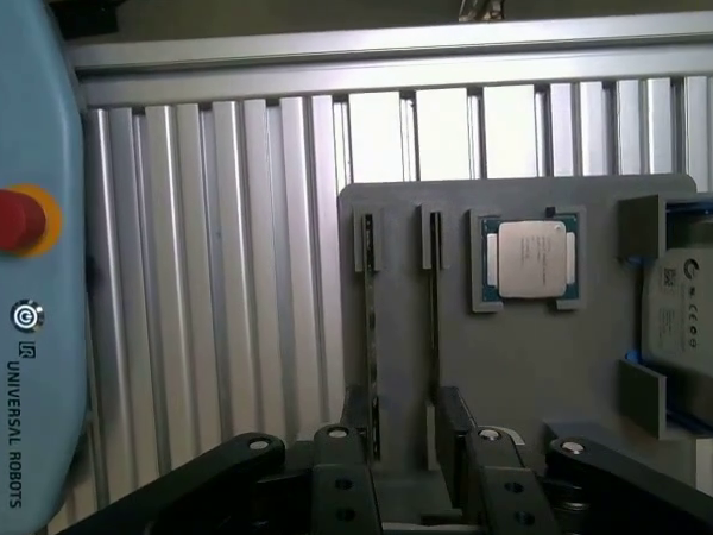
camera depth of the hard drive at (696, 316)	22 centimetres
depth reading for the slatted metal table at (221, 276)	29 centimetres
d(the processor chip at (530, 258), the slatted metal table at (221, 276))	18 centimetres
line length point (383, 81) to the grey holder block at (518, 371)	19 centimetres
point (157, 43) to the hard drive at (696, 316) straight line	33 centimetres
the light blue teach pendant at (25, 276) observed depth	24 centimetres
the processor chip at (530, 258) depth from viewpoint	26 centimetres
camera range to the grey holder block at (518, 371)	27 centimetres
